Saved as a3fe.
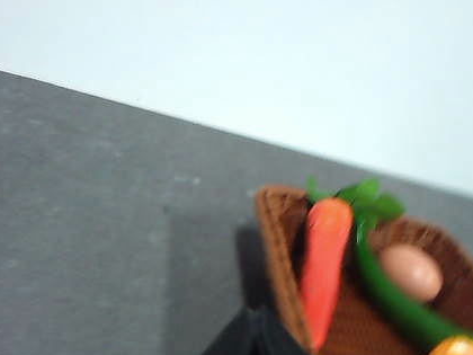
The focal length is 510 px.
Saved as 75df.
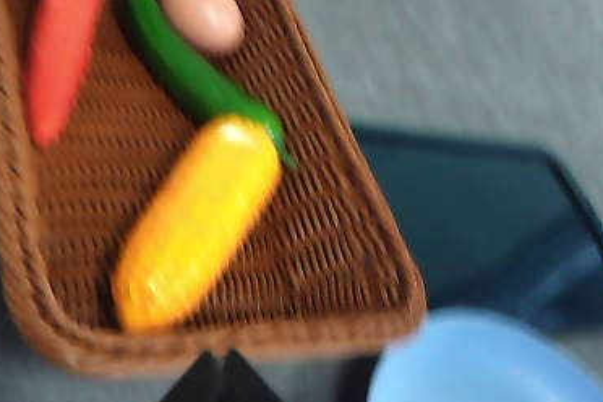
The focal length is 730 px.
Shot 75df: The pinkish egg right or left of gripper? Left
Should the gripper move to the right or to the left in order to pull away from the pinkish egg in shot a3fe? Left
